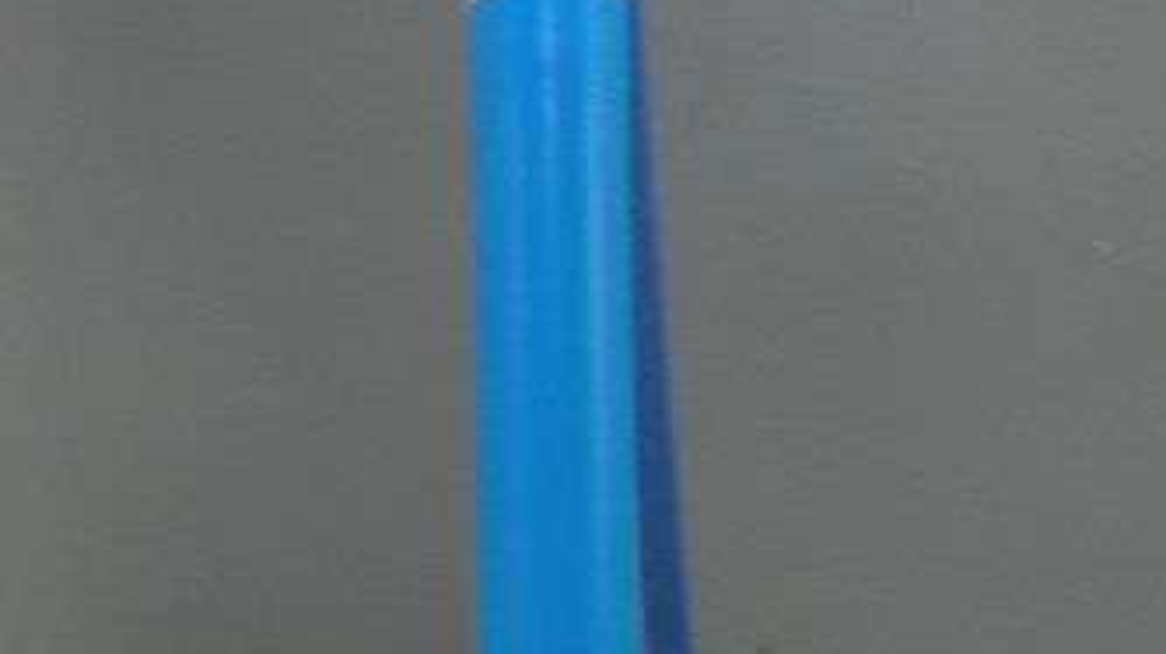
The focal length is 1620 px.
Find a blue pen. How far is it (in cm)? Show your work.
Position in the image: (547, 19)
Edges: (478, 563), (636, 560)
Apparent size = sqrt((636 - 478)^2 + (563 - 560)^2) = 158 px
Physical size: about 1.4 cm
Depth = focal length * physical size / apparent size = 1620 * 1.4 / 158 = 14.4 cm
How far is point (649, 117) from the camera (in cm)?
37.5
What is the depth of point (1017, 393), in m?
0.356
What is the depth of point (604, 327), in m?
0.145
